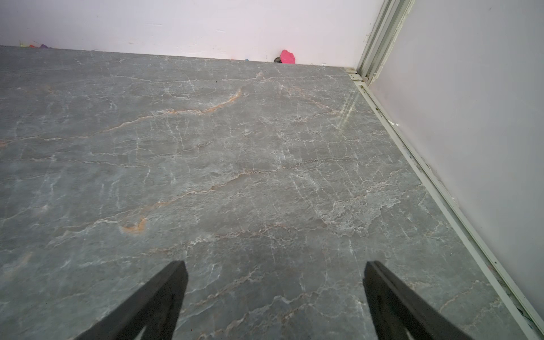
the point at <168, 49> depth value (m) ... 0.343
closer: the point at <256, 203> or the point at <282, 277> ... point at <282, 277>
depth to the point at <499, 217> (m) ... 0.216
